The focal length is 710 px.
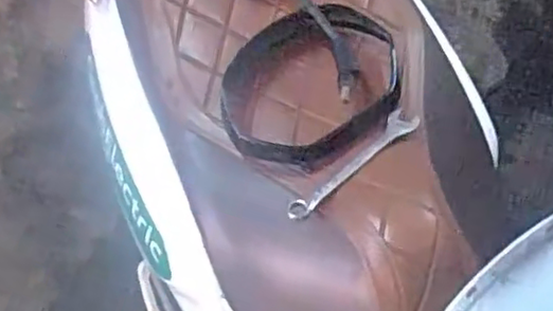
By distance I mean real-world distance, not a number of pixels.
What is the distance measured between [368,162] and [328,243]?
8.5 cm

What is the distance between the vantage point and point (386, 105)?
0.694 metres

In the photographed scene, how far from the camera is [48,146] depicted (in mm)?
1560

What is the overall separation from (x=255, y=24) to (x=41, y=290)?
891 mm

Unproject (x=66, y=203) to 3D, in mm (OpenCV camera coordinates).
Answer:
(-442, 101, 1463)

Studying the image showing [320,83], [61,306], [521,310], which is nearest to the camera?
[521,310]

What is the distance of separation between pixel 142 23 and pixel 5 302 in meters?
0.864

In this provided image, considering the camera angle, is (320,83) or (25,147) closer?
(320,83)

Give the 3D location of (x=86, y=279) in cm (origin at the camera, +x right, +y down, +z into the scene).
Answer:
(-38.5, 25.1, 140.1)

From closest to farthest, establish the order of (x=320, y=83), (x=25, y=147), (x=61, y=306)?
(x=320, y=83), (x=61, y=306), (x=25, y=147)

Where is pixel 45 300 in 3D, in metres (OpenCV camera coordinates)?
(-0.465, 0.293, 1.388)

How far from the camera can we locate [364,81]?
27.99 inches

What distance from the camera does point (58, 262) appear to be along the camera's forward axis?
1.424 meters

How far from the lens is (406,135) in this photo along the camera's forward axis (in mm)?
683

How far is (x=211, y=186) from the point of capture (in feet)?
2.384

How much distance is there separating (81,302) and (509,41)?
3.751ft

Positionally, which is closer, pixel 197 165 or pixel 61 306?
pixel 197 165

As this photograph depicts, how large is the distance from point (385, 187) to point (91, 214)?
0.953 meters

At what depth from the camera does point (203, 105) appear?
0.726 metres

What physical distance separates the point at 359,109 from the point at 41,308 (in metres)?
0.930

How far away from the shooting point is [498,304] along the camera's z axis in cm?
47.5

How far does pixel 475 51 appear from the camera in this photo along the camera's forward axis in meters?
1.714

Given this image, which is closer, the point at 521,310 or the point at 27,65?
the point at 521,310
